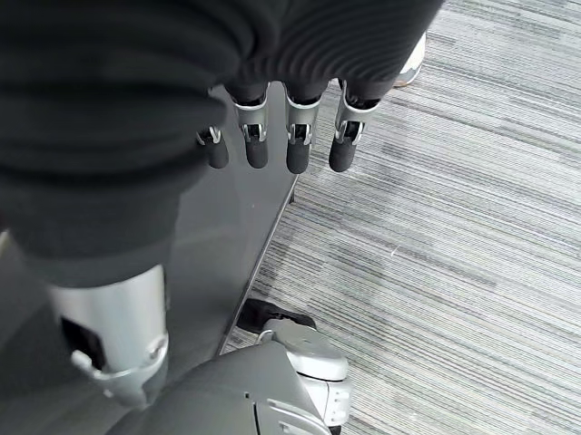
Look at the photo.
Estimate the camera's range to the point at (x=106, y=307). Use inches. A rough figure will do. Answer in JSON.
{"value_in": 3}
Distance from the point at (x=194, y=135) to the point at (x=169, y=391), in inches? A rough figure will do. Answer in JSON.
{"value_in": 5}
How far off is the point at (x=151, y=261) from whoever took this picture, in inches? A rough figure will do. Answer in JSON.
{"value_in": 3}
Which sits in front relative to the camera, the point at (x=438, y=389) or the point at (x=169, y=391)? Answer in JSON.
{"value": "point at (x=169, y=391)"}
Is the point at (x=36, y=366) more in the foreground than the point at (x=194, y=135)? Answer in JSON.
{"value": false}
